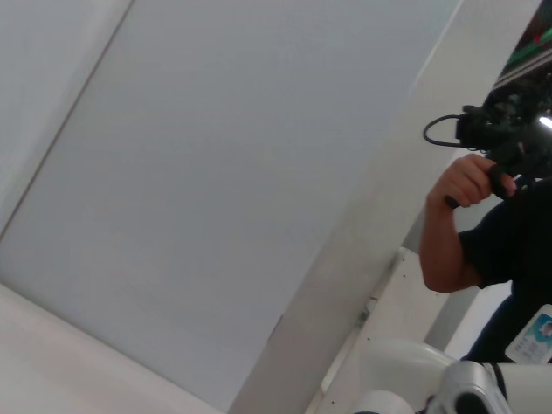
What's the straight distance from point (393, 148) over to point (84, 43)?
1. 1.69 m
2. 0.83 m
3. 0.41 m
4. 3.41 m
2. 0.83 m

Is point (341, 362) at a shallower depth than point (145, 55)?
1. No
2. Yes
1. No

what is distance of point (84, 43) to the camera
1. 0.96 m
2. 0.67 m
2. 0.67 m

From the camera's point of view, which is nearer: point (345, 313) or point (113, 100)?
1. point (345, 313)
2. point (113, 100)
2. point (113, 100)

